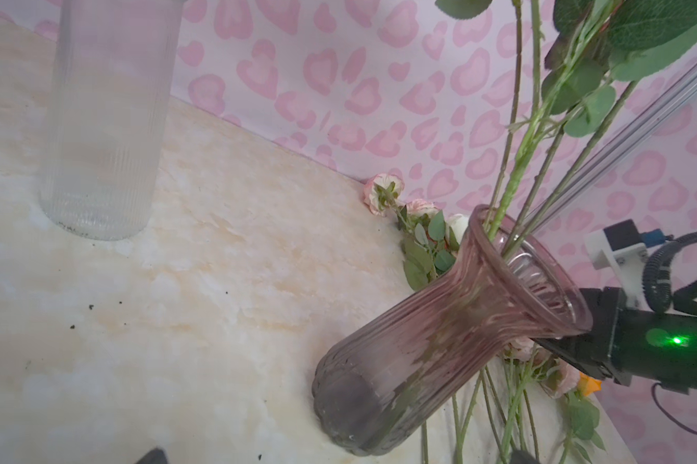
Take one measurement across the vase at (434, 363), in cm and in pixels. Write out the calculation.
Actual size ~ 22.1 cm
Edges: (346, 449), (548, 253)
Size in pixels = sqrt((548 - 346)**2 + (449 - 253)**2) = 281 px
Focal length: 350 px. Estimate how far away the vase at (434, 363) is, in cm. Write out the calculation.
Depth = focal length * actual size / size in pixels = 350 * 22.1 / 281 = 27.5 cm
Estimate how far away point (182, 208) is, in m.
0.391
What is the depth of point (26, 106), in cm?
36.1
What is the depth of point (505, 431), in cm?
44.6
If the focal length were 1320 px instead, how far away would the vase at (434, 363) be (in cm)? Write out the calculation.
Depth = focal length * actual size / size in pixels = 1320 * 22.1 / 281 = 103.8 cm
